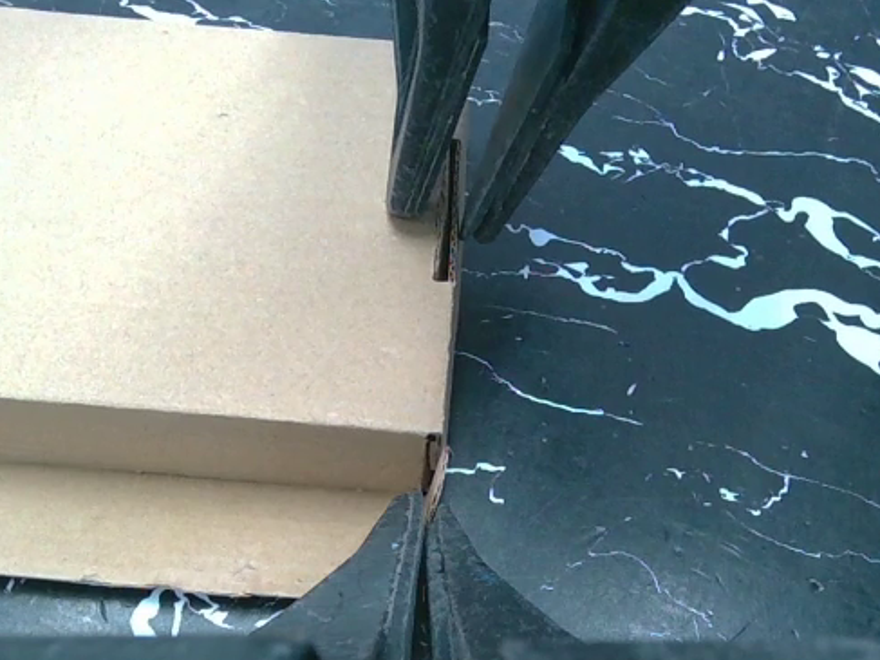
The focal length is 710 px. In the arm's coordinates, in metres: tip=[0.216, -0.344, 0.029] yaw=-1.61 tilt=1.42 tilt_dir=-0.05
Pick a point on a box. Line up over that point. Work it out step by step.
Box: pixel (161, 331)
Spot straight below the gripper: (418, 549)
Gap right in the image: about -0.057 m
Gap up in the image: about 0.035 m
Image right, in the arm's axes = (cos(yaw), sin(yaw)) = (cos(-1.61), sin(-1.61)) = (-0.039, -0.999)
Image up, in the arm's axes = (-sin(yaw), cos(yaw)) = (0.999, -0.039)
Move = gap right * image right + gap up * image up = -0.057 * (-0.039, -0.999) + 0.035 * (0.999, -0.039) = (0.037, 0.056) m
Goal = tip + move = (0.216, -0.344) + (0.037, 0.056) = (0.253, -0.288) m
Distance to move = sqrt(0.037^2 + 0.056^2) = 0.067 m
Lined up before the move (within 0.02 m)? 0.067 >= 0.02, so no
